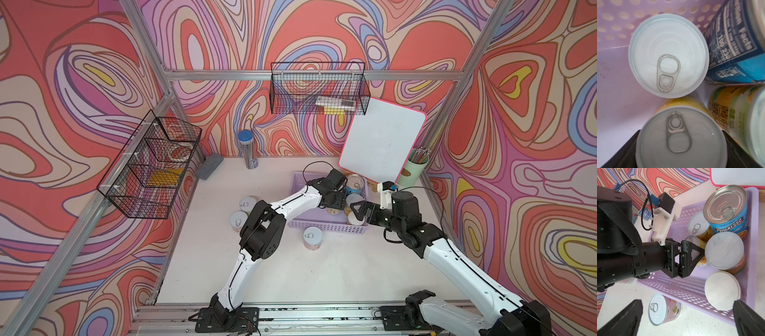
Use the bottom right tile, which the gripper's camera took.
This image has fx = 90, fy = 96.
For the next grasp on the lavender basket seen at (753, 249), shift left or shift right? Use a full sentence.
The lateral correction needed for the lavender basket seen at (753, 249) is to the right.
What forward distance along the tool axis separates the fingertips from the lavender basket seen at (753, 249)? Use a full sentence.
The gripper's remaining advance to be level with the lavender basket seen at (753, 249) is 0.089 m.
